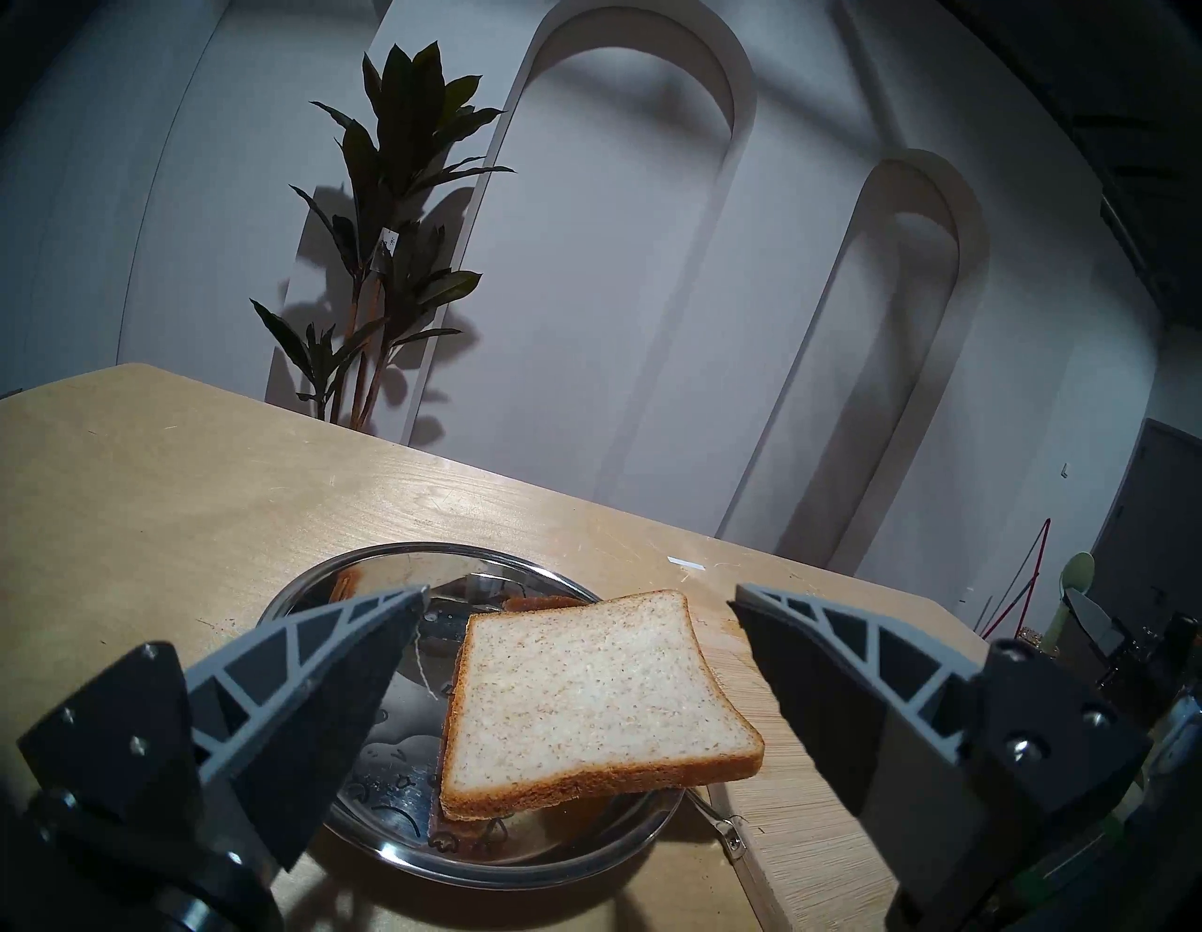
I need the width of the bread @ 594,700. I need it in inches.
4.9 in
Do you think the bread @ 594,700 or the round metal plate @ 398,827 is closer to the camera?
The round metal plate is nearer.
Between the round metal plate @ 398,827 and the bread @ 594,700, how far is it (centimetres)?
Just about 9.5 cm.
